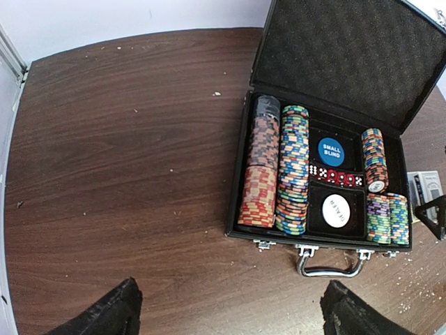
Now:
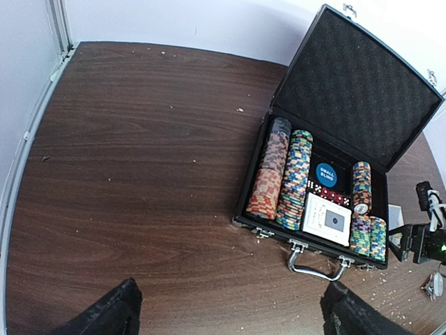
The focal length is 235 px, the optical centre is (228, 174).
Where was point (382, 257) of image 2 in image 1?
[405, 241]
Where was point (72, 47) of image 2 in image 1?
[27, 70]
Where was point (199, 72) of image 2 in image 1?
[162, 59]
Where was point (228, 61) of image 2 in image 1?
[195, 38]
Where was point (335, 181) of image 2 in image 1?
[343, 158]
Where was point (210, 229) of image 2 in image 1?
[203, 247]
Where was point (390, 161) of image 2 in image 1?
[403, 121]
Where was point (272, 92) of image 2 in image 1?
[251, 64]
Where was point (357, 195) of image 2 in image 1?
[370, 172]
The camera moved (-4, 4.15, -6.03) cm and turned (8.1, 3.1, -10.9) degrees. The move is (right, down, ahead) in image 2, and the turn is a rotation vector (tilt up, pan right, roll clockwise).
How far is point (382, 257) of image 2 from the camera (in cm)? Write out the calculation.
In image 1: (405, 241)
Lens distortion: too large to triangulate
Depth: about 32.2 cm
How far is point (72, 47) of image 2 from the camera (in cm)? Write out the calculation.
In image 1: (27, 70)
Lens distortion: too large to triangulate
Depth: about 40.9 cm
